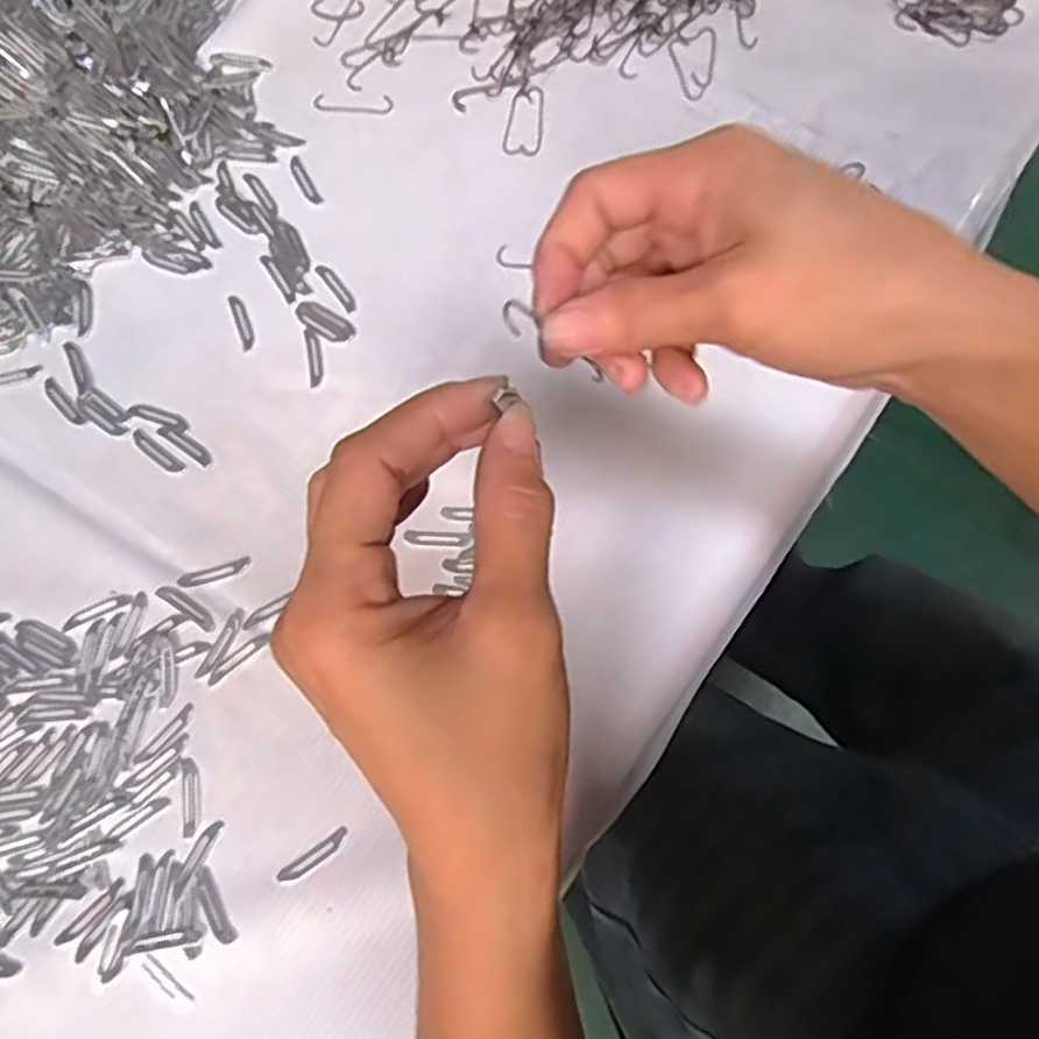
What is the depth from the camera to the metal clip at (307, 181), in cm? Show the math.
Opposite edges: (292, 157), (319, 204)
Actual size parallel to the image plane ~ 3.0 cm
Size in pixels = sqrt((319 - 292)**2 + (204 - 157)**2) = 54 px
Focal length ~ 790 px
Depth = focal length * actual size / size in pixels = 790 * 3.0 / 54 = 43.9 cm
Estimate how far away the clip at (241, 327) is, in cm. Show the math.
Opposite edges: (233, 295), (251, 350)
Actual size parallel to the image plane ~ 3.0 cm
Size in pixels = sqrt((251 - 233)**2 + (350 - 295)**2) = 58 px
Depth = focal length * actual size / size in pixels = 790 * 3.0 / 58 = 40.9 cm
